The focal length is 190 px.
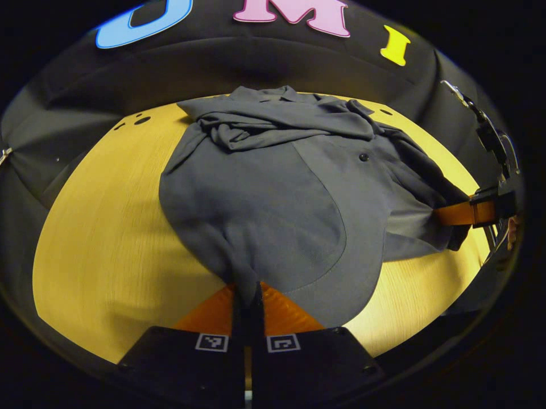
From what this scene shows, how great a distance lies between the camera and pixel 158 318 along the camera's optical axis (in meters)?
0.098

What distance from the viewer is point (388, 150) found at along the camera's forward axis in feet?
0.841

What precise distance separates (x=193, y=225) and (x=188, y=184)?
0.212 ft

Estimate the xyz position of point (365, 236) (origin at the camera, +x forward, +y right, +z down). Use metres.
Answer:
(0.159, 0.091, 0.034)

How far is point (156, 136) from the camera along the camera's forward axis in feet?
0.964

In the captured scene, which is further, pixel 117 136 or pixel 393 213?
pixel 117 136

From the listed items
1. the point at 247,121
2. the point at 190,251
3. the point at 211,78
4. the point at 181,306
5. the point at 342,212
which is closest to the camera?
the point at 181,306

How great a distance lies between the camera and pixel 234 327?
7.4 centimetres

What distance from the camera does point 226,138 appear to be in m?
0.238

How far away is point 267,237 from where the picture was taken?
154mm

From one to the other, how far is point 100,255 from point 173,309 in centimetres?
11.5

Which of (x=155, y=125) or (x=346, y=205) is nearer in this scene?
(x=346, y=205)

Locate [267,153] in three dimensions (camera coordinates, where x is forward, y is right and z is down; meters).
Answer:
(0.238, -0.007, -0.079)

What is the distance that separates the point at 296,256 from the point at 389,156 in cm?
24.5

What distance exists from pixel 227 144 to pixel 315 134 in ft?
0.466

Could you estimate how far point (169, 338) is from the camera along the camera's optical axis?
4.9 centimetres

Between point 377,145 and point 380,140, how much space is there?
29mm

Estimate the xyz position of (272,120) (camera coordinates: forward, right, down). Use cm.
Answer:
(26.1, 0.3, -15.0)

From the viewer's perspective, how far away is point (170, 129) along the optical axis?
0.311 m

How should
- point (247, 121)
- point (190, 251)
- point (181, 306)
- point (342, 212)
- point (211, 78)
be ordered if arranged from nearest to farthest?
point (181, 306) → point (190, 251) → point (342, 212) → point (247, 121) → point (211, 78)

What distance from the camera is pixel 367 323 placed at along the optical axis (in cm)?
10.6

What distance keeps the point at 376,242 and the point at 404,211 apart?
69mm
